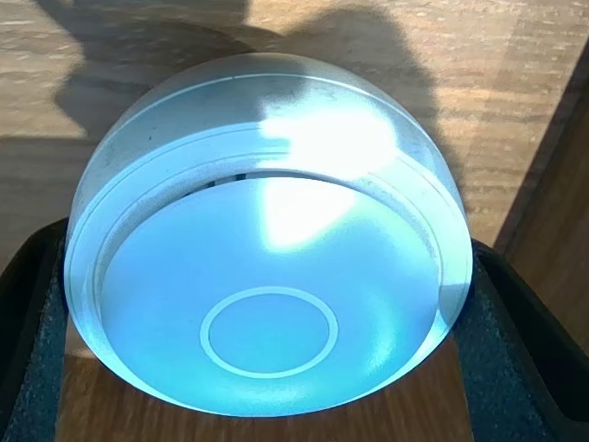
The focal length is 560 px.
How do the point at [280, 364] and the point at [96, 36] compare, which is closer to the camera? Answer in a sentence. The point at [280, 364] is the nearer one.
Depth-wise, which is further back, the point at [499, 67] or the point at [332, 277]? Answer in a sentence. The point at [499, 67] is farther.
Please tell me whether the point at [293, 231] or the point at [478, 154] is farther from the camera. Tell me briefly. the point at [478, 154]
